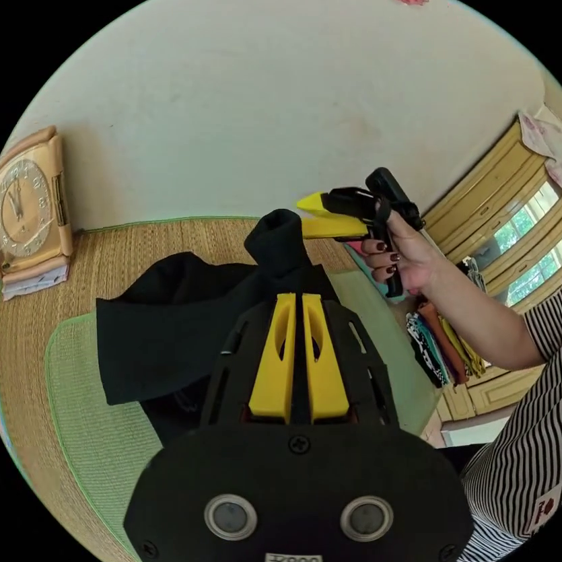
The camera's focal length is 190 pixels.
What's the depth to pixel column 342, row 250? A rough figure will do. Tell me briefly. Maybe 81 cm.
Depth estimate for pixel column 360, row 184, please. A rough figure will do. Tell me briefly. Maybe 73 cm.
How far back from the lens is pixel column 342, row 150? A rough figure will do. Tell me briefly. Approximately 54 cm.
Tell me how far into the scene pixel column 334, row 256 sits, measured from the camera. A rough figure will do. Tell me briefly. Close to 76 cm.
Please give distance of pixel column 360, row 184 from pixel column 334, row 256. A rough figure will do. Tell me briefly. About 34 cm.
